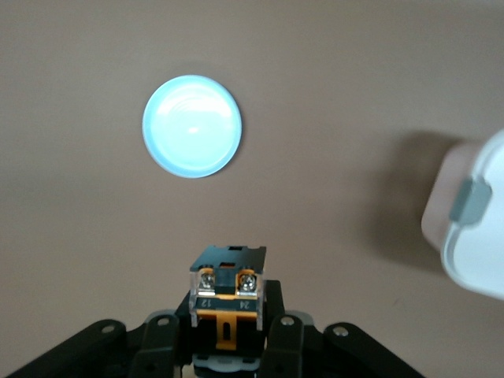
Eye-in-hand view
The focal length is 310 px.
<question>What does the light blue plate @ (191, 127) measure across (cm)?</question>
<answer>Around 18.9 cm.</answer>
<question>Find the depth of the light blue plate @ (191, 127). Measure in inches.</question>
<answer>Around 22.8 in.</answer>
